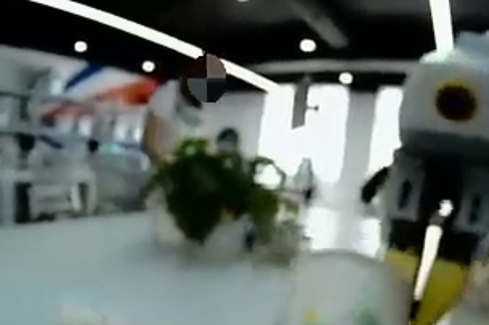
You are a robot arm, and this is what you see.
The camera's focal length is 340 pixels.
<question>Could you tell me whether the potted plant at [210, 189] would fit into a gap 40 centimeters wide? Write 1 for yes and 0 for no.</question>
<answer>1</answer>
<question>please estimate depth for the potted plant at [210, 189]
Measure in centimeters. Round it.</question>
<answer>75 centimeters, roughly.</answer>
